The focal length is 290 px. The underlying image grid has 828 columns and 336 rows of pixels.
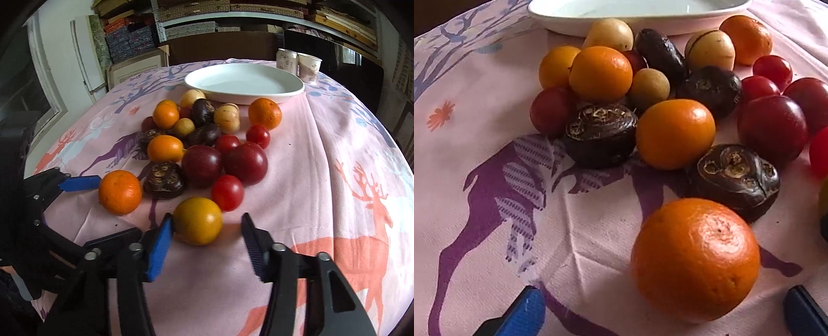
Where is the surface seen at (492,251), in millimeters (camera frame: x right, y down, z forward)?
(-65, 39, 130)

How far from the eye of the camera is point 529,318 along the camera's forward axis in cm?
9.3

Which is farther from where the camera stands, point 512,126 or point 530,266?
point 512,126

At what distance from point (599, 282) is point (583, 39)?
0.235 meters

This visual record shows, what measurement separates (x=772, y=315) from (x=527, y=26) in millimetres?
395

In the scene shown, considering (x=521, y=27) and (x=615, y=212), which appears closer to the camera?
(x=615, y=212)

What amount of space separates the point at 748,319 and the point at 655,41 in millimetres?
172

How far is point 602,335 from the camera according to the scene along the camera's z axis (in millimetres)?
99

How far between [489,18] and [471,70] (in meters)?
0.223

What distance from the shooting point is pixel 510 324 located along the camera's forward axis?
81mm

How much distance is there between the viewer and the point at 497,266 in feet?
0.407

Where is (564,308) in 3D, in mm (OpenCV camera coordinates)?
(-25, 57, 108)

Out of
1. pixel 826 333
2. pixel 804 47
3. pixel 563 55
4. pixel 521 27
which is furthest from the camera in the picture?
pixel 521 27

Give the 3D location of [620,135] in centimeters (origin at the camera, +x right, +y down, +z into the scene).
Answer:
(-0.1, -1.6, 14.6)

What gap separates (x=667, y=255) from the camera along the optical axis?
3.22 inches

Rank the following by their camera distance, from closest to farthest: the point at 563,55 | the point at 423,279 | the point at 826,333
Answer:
the point at 826,333, the point at 423,279, the point at 563,55

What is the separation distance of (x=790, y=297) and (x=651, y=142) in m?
0.091

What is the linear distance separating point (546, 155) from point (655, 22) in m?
0.140

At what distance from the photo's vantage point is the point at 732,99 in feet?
0.515

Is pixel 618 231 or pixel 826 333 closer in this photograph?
pixel 826 333

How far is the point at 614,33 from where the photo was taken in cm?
19.6

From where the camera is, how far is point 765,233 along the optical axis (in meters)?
0.119

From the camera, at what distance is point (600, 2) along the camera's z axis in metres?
0.344
